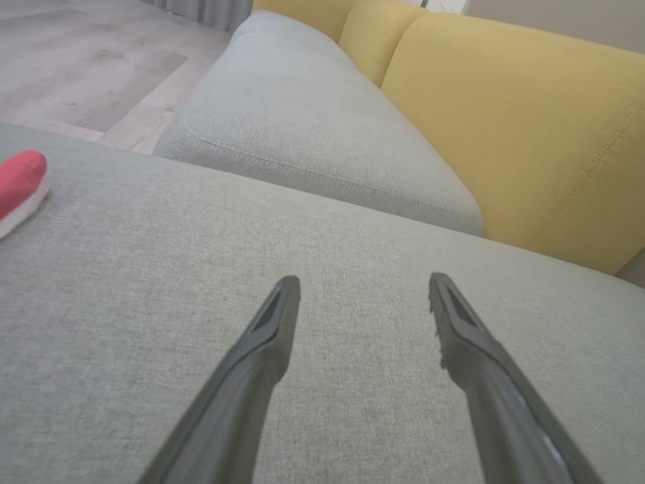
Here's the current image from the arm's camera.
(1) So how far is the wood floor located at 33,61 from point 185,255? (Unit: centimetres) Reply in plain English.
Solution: Straight-line distance, the wood floor located at 33,61 to point 185,255: 160.4 cm.
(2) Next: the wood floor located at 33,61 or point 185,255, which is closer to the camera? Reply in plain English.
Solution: Out of the wood floor located at 33,61 and point 185,255, closest to the camera is point 185,255.
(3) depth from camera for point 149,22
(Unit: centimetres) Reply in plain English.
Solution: From where the picture was taken, point 149,22 is about 240.0 cm away.
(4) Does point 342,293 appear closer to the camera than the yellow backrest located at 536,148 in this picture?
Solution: Yes
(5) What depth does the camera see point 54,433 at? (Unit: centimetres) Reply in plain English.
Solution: Seen from the camera, point 54,433 lies at a depth of 11.7 cm.
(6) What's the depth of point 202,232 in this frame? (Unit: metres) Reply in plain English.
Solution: Measured from the camera, point 202,232 is 0.229 m away.
